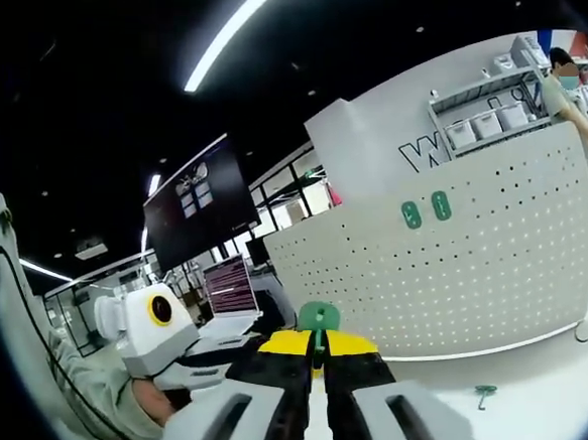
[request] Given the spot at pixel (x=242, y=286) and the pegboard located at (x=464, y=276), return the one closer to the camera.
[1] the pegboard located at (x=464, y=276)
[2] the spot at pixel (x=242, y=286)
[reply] 1
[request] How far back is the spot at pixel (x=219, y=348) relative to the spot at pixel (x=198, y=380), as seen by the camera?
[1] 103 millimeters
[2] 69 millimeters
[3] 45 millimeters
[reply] 3
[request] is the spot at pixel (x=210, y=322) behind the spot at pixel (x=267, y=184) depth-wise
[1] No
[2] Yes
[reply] 1
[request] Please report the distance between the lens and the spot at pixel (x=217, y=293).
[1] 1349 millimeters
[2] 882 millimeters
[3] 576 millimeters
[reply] 2
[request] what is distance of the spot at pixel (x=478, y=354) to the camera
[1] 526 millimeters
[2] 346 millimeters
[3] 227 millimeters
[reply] 3
